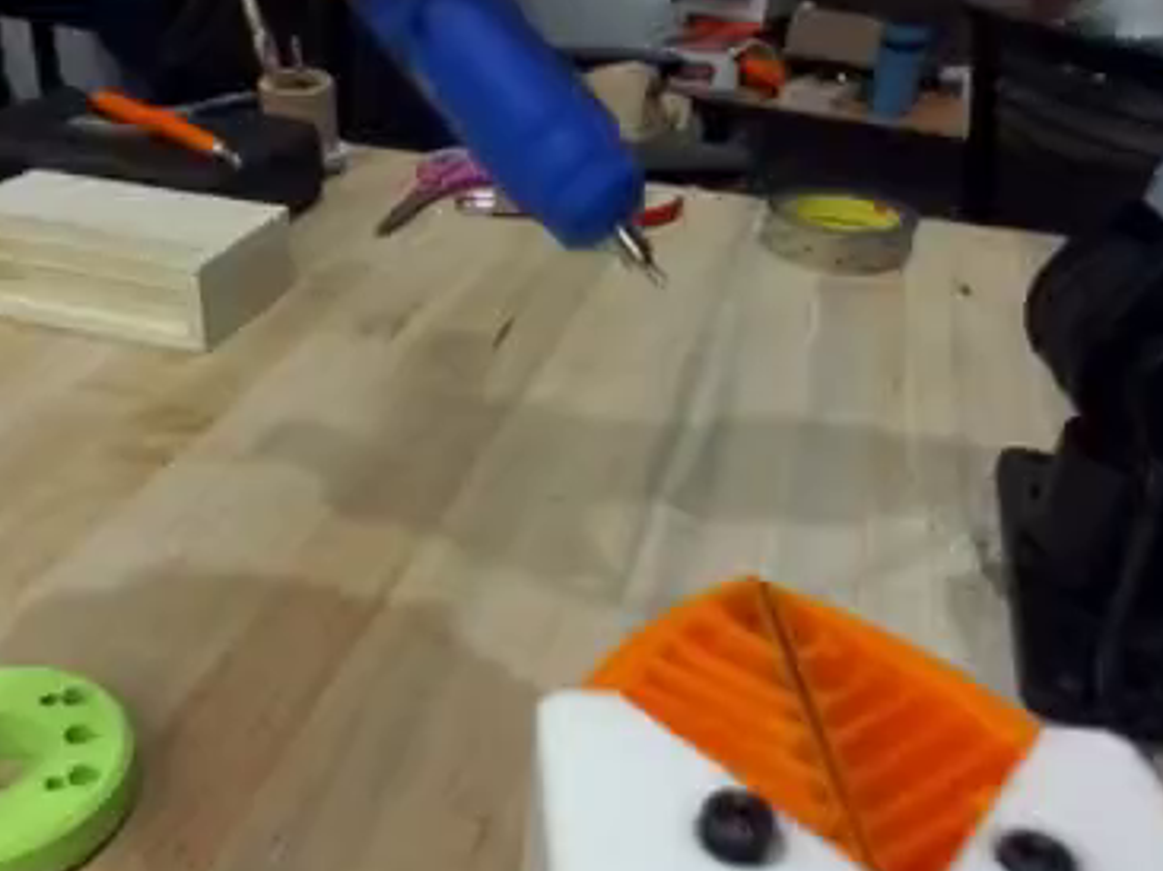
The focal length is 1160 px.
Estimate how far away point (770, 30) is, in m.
1.977
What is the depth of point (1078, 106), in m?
1.471
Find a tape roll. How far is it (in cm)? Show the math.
Pixel: (843, 233)
Edge pixels: (763, 221), (914, 243)
Apparent size = √((914 - 763)² + (243 - 221)²) = 153 px
True size ≈ 10.6 cm
Distance from the camera = focal length · true size / apparent size = 1160 · 10.6 / 153 = 80.4 cm
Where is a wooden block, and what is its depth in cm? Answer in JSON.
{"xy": [128, 262], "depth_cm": 64.9}
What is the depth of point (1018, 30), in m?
1.522
